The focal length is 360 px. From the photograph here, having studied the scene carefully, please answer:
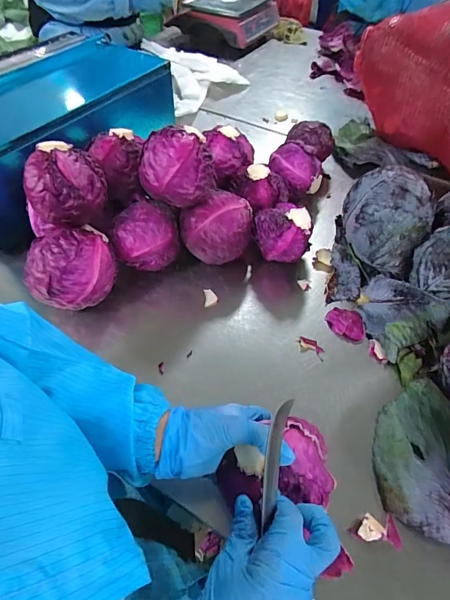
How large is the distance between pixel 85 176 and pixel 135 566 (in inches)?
17.46

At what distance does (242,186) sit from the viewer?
0.629 m

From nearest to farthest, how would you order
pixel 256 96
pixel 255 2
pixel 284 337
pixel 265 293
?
pixel 284 337 → pixel 265 293 → pixel 256 96 → pixel 255 2

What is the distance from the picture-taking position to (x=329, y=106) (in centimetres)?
99.6

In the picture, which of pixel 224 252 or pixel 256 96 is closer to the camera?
pixel 224 252

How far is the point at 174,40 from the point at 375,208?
1184 mm

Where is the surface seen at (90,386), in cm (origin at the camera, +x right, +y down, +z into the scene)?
(-12.4, 7.9, 32.8)

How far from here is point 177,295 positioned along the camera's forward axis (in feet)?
1.931

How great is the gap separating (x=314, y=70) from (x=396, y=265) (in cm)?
87.6

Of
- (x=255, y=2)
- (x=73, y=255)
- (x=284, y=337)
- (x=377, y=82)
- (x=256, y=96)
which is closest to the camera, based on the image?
(x=73, y=255)

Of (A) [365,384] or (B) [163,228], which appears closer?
(A) [365,384]

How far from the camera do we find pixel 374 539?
1.217 feet

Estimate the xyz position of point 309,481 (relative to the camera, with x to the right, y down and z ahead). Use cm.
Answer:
(7.5, 16.1, 31.6)

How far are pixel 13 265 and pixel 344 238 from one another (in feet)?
1.898

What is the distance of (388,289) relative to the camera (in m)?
0.534

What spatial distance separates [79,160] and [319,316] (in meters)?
0.410

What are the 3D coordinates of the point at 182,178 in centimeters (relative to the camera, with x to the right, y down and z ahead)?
(-6.1, -17.3, 51.1)

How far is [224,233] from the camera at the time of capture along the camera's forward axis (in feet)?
1.801

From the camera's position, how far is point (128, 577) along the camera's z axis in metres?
0.202

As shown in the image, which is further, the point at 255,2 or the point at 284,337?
the point at 255,2

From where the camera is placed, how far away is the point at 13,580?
16.1 centimetres

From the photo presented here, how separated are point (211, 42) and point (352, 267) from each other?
1054 mm
